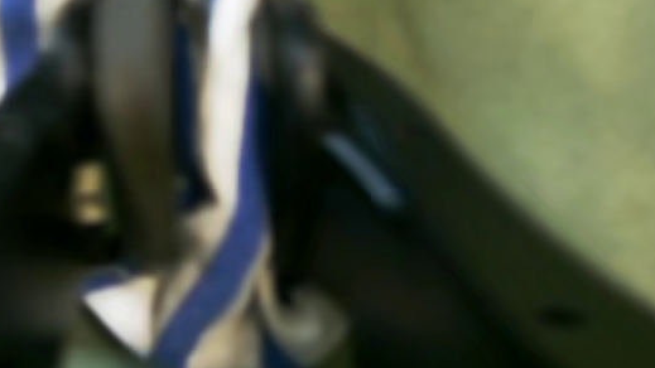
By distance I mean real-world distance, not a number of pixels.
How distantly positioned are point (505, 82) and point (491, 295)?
53mm

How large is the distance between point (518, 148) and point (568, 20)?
0.021 metres

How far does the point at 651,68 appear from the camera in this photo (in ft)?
0.354

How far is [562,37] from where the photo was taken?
109 mm

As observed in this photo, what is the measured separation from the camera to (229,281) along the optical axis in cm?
9.9

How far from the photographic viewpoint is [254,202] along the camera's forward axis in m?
0.099

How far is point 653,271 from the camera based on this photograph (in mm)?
107

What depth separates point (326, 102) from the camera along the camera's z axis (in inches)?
3.52

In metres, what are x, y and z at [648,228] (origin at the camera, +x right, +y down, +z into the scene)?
(0.044, 0.005, 0.107)

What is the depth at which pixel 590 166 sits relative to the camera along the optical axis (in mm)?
108

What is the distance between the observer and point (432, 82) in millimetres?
112

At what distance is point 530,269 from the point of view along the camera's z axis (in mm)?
69

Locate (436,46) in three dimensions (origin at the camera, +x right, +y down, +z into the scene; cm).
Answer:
(1.7, -2.2, 11.2)

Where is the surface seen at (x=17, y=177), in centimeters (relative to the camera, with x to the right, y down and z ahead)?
(-3.4, -0.1, 7.2)

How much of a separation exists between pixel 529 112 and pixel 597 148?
0.010 m
